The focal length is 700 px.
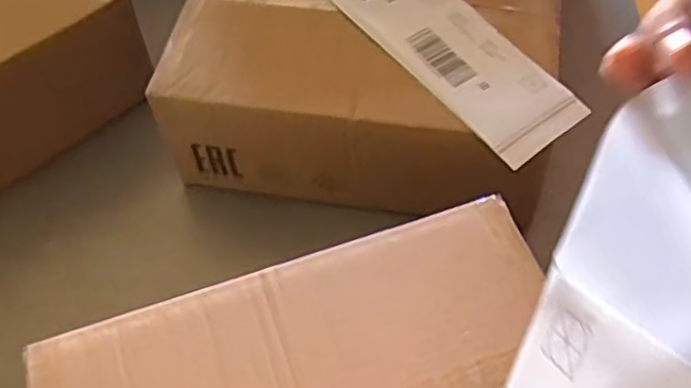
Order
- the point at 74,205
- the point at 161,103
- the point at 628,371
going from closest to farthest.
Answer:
the point at 628,371 < the point at 161,103 < the point at 74,205

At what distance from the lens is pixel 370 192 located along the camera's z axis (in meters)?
0.760

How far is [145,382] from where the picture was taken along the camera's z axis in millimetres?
516

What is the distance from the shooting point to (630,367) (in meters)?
0.225

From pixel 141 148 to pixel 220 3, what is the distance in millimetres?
205

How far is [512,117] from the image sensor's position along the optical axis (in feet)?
2.095

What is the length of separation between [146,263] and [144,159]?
117 mm

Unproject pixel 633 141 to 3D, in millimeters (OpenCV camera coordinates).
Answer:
(103, -19, 245)

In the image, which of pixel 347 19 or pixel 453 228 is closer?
pixel 453 228

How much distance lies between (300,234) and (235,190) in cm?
8.8

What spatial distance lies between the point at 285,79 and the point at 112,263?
294 millimetres

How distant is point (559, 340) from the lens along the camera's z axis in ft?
0.844

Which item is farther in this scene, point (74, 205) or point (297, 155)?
point (74, 205)

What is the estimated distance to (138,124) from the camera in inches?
31.98

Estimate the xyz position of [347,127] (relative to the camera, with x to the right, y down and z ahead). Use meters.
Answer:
(0.002, -0.063, 0.661)

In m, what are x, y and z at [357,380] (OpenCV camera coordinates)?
(0.009, 0.133, 0.500)

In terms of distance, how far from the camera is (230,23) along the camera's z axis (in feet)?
2.272

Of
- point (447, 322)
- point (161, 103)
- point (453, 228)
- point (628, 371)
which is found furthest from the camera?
point (161, 103)

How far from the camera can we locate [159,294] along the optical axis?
0.779 meters

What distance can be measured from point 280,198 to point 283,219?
25mm

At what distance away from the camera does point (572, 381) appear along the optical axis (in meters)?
0.247

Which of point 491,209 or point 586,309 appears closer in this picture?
point 586,309

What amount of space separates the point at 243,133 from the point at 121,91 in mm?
187
